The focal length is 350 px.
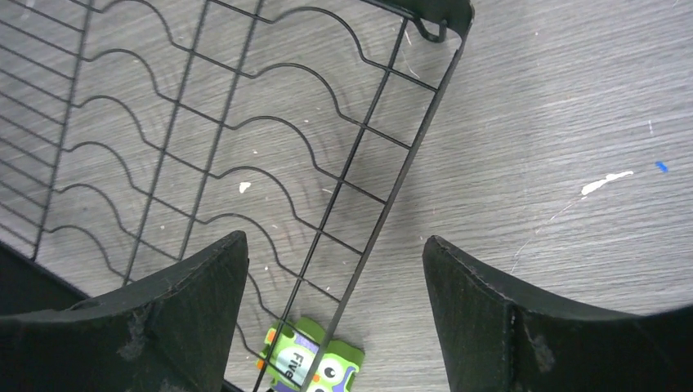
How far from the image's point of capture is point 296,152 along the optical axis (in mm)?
250

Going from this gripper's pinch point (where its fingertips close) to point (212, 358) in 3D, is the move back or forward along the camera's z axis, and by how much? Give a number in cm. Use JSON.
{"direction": "back", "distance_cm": 4.1}

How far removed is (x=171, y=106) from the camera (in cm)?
25.6

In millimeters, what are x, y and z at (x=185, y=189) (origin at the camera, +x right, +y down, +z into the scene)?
(-123, -8, 275)

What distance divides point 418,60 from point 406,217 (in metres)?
0.10

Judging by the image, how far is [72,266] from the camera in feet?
0.98

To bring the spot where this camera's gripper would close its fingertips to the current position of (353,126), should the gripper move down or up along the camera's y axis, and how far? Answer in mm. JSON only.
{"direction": "up", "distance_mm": 68}

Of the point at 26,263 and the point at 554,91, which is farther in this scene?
the point at 26,263

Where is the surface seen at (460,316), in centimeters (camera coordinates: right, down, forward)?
(3.5, 3.5, 10.5)

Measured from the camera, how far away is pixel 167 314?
0.08 metres

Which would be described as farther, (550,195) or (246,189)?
(246,189)

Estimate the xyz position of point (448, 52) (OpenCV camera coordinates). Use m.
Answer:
(0.065, -0.092, 0.217)

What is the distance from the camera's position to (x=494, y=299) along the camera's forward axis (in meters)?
0.08

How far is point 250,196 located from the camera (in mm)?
263

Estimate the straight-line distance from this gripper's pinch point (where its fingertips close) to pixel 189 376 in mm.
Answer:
74

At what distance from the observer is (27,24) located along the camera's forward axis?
0.27 m

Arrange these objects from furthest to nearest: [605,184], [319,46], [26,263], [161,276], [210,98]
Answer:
[26,263], [210,98], [319,46], [605,184], [161,276]

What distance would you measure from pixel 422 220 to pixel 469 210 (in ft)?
0.10

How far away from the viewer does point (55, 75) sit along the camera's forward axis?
0.27 metres

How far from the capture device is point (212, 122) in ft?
0.86

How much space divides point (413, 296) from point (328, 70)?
0.16 m

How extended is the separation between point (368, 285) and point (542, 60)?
178 millimetres

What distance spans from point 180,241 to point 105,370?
24.0 cm

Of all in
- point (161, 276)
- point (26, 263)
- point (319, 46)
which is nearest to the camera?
point (161, 276)

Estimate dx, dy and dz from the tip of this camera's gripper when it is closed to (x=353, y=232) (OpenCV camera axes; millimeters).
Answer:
(11, 4, 97)

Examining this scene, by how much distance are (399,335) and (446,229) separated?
0.08 meters
